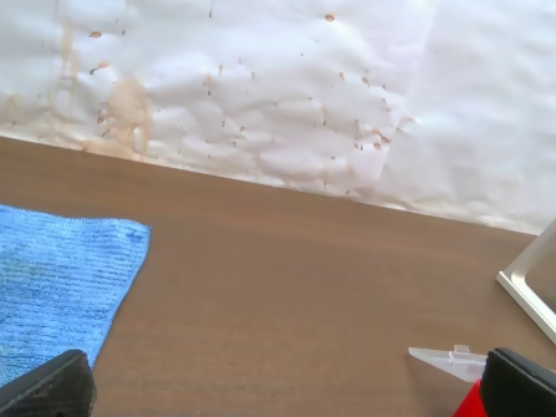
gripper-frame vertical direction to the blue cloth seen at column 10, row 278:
down
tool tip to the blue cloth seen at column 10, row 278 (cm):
31.8
